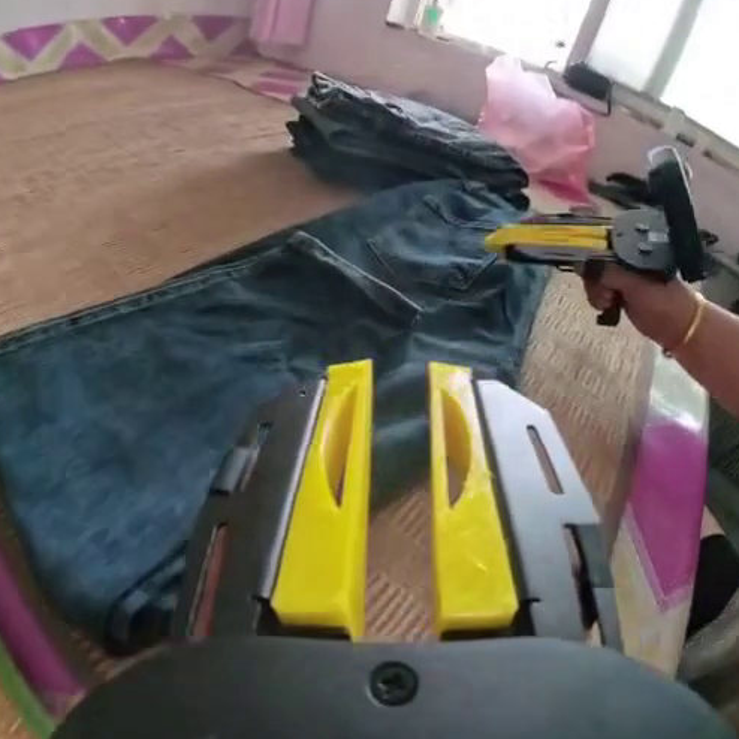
1. How far back from the lens is the surface at (386, 41), in cm? Leave out the unit.
156.5
2. What's the depth to the surface at (171, 394), in cm? Leave out the unit.
33.3
3. Give me the depth of the surface at (127, 618). In cm, please. Leave out the unit.
20.7
4. between the surface at (166, 331) and the surface at (144, 238) which is further from camera
surface at (144, 238)
